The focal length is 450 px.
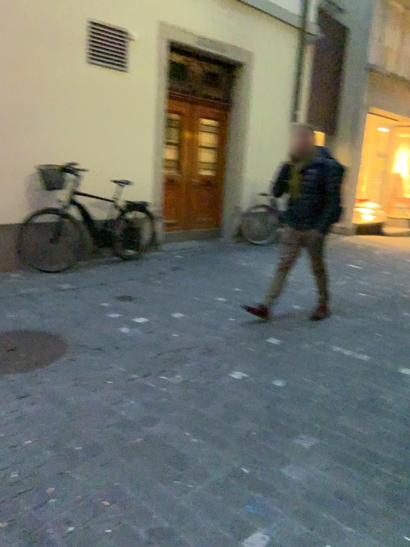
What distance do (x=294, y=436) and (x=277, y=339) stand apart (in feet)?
4.37

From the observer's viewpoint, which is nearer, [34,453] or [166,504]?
[166,504]

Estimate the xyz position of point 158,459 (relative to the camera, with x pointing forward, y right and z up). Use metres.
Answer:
(2.00, -0.20, -0.84)

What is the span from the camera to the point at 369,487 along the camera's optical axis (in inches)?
73.0

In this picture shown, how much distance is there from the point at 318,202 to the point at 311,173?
26cm

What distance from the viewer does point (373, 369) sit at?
3.01 meters

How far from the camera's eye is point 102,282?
4.78 meters

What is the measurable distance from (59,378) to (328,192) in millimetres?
2570

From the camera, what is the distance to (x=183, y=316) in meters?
3.94

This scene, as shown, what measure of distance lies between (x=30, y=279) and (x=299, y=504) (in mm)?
3738

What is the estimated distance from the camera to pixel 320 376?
9.45 ft

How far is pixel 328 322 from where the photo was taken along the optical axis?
12.9ft

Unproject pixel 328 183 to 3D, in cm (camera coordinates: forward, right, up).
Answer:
(380, 104, 70)

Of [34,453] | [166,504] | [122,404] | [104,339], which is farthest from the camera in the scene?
[104,339]

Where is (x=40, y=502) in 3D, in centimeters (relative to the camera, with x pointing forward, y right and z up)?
(174, -63, -90)

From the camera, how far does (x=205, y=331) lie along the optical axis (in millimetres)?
3623

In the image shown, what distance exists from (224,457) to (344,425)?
684mm

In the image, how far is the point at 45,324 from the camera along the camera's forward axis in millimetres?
3580

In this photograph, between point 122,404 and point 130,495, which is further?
point 122,404

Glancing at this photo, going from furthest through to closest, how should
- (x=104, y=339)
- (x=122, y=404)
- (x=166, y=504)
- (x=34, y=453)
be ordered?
(x=104, y=339)
(x=122, y=404)
(x=34, y=453)
(x=166, y=504)

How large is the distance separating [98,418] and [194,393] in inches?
22.3

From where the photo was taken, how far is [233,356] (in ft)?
10.3

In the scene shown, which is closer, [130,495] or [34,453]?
[130,495]
